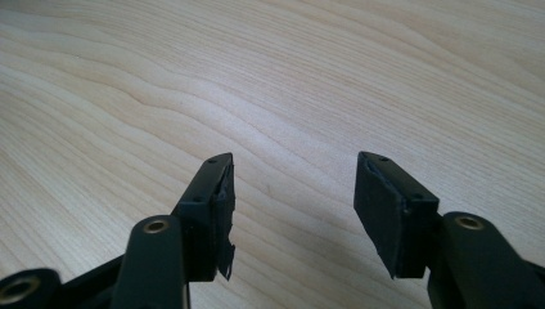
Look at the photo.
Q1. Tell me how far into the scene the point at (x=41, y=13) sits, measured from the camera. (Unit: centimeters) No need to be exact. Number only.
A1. 22

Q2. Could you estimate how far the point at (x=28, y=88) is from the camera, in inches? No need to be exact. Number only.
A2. 7

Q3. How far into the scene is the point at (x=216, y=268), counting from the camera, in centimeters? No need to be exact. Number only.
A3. 7

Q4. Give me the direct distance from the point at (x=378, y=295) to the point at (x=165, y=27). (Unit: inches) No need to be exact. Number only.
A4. 8

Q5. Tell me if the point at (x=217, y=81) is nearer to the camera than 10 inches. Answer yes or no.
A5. Yes

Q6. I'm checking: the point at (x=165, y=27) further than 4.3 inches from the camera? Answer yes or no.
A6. Yes

